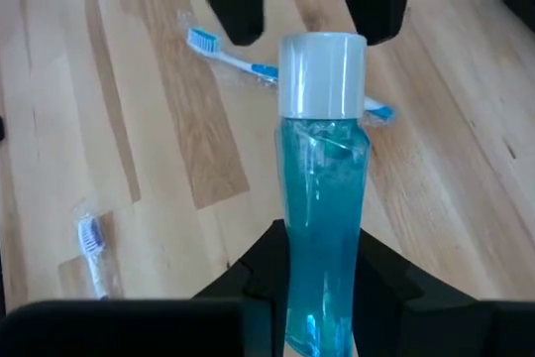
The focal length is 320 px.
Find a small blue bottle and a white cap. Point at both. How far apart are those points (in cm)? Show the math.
Small blue bottle: at (322, 143), depth ≈ 7.7 cm
White cap: at (322, 56), depth ≈ 7.5 cm
Offset in the image plane ≈ 2.0 cm
Depth offset = 7.7 − 7.5 = 0.2 cm
Distance = √(offset in the image plane² + depth offset²) = √(2.0² + 0.2²) = 2.0 cm
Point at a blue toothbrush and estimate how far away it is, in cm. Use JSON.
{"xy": [203, 41], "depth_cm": 26.5}
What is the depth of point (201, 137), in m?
0.264
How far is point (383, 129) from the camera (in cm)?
23.7
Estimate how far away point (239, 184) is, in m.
0.249
